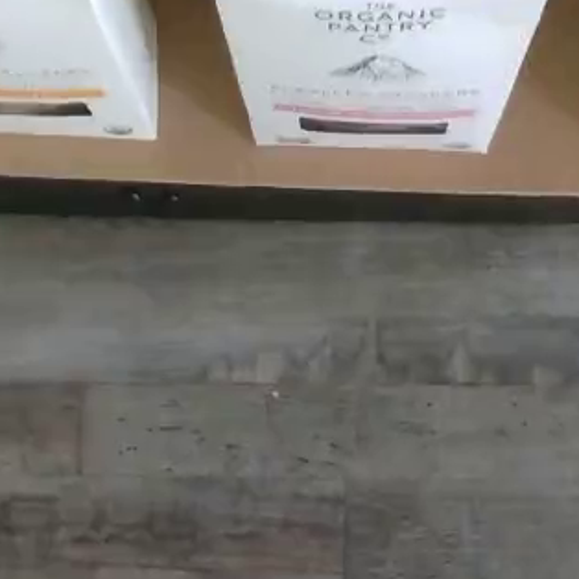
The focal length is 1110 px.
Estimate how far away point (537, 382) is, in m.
0.64
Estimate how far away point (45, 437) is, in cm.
63.2
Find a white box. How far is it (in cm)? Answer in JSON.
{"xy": [356, 67], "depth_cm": 45.6}
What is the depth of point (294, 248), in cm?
64.1
